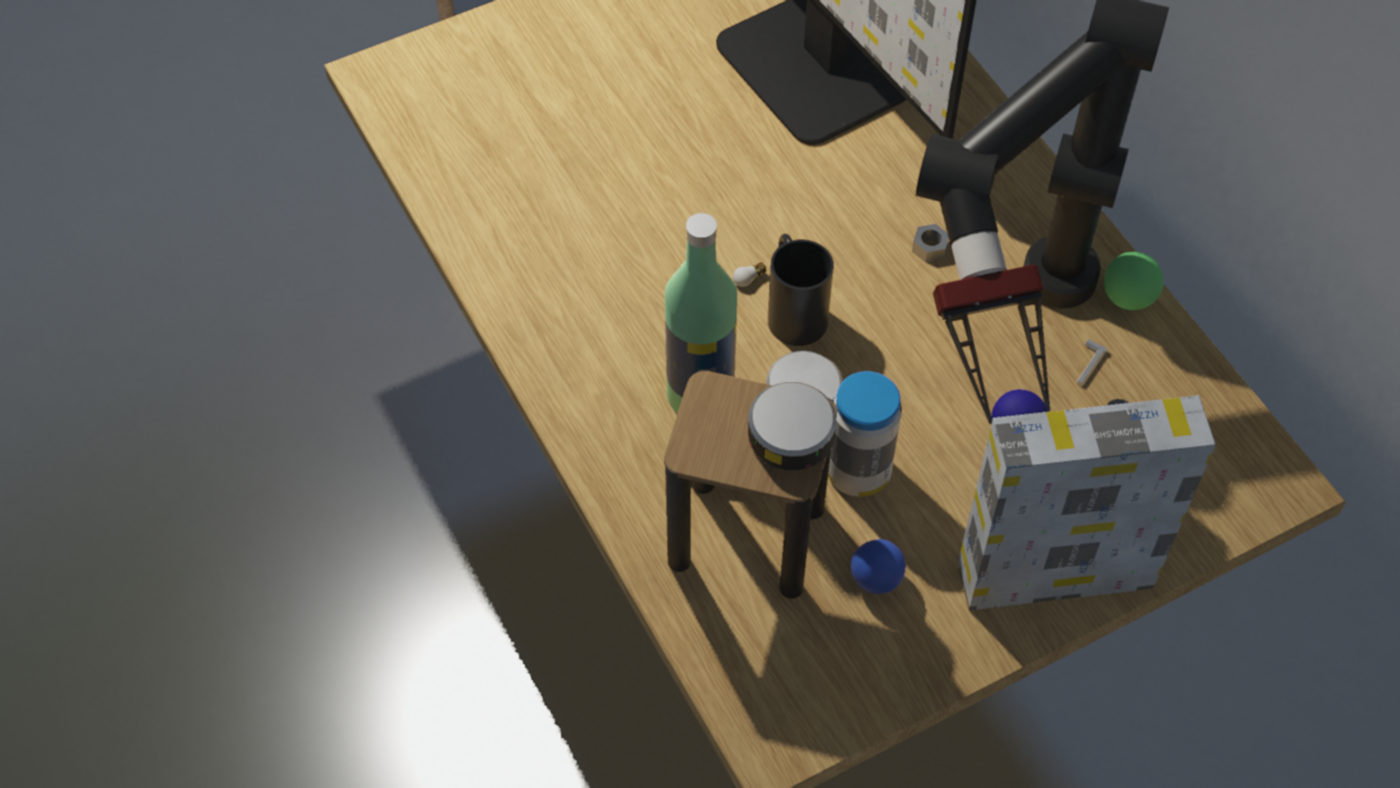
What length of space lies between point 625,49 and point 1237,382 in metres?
0.864

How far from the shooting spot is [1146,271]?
7.018 feet

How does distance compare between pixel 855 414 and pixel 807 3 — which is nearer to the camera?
pixel 855 414

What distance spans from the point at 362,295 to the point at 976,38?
1.153 m

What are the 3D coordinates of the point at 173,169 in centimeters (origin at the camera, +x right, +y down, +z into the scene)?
(-86.7, -37.0, 312.5)

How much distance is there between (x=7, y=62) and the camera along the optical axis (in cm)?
325.5

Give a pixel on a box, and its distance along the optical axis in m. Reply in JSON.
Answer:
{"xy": [1081, 500], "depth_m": 1.807}

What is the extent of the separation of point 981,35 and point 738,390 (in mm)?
1606

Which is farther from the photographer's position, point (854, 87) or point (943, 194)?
point (854, 87)

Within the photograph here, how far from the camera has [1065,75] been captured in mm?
1908

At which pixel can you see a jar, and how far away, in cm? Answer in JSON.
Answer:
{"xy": [865, 433], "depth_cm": 194.3}

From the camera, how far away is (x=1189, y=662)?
8.665ft

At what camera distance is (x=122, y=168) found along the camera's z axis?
3.126 metres

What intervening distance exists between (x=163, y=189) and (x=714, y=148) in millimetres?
1188

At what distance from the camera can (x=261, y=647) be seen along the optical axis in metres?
2.650

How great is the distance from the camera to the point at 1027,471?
174.6 cm

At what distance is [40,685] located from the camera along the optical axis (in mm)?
2617

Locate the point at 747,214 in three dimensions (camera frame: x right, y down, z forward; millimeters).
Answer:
(57, -214, 2265)

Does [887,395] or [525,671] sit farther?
[525,671]
